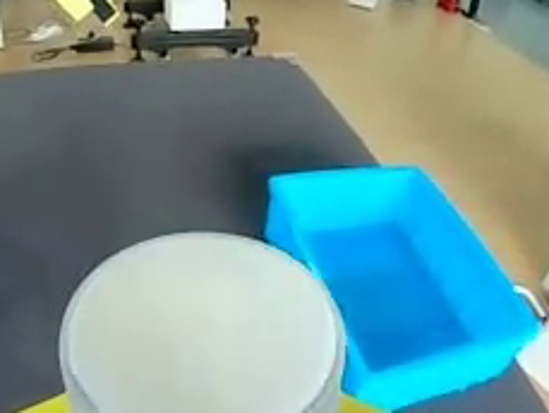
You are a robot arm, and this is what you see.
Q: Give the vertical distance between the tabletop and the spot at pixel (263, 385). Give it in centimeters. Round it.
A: 28
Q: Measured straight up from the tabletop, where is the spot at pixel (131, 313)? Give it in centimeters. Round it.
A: 27
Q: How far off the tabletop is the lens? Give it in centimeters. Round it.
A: 35
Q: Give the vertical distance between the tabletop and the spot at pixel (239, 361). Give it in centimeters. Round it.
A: 28
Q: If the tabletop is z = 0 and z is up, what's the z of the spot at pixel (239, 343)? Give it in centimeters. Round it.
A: 28
